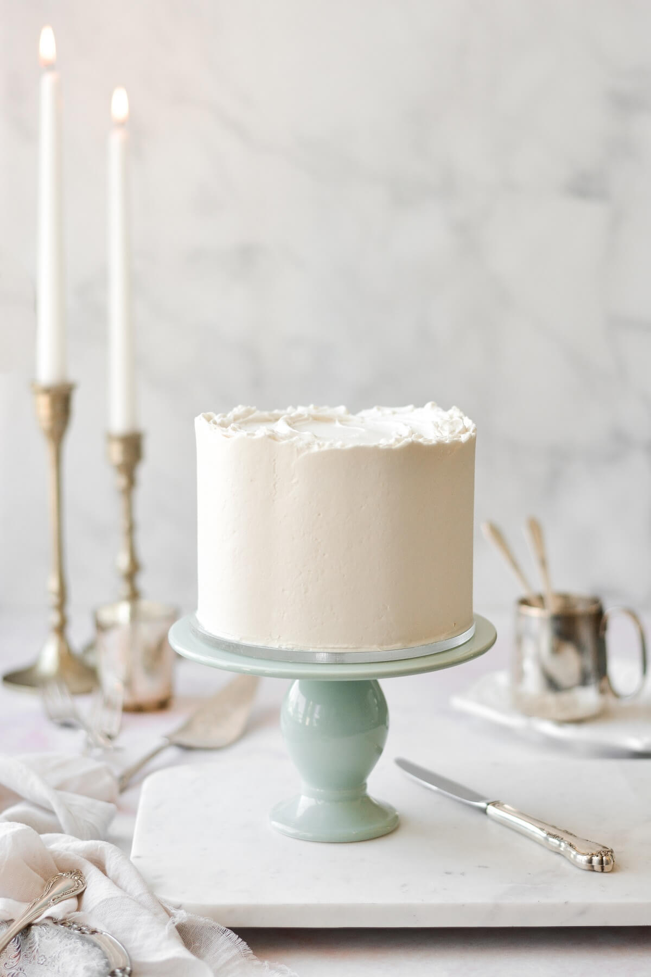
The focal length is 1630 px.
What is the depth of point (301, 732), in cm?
92.7
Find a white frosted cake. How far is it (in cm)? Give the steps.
Position in the image: (336, 527)
Opposite edges: (199, 527), (471, 524)
Size in pixels = sqrt((471 - 199)^2 + (527 - 524)^2) = 272 px
Actual size: about 14.4 cm
Depth = focal length * actual size / size in pixels = 1630 * 14.4 / 272 = 86.3 cm
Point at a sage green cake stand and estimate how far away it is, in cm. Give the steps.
Position in the image: (331, 726)
Opposite edges: (193, 617), (395, 826)
Size in pixels = sqrt((395 - 193)^2 + (826 - 617)^2) = 291 px
Actual size: about 16.4 cm
Depth = focal length * actual size / size in pixels = 1630 * 16.4 / 291 = 91.9 cm
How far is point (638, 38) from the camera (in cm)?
152.2
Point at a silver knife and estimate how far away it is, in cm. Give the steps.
Position in the image: (518, 821)
Opposite edges: (395, 761), (612, 867)
Size in pixels = sqrt((612 - 395)^2 + (867 - 761)^2) = 242 px
Actual size: about 13.4 cm
Depth = focal length * actual size / size in pixels = 1630 * 13.4 / 242 = 90.3 cm
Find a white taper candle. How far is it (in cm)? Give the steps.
Position in the image: (51, 223)
Opposite edges: (48, 26), (51, 384)
Size in pixels = sqrt((51 - 48)^2 + (384 - 26)^2) = 358 px
Actual size: about 27.5 cm
Depth = focal length * actual size / size in pixels = 1630 * 27.5 / 358 = 125.2 cm
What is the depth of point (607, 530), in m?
1.606
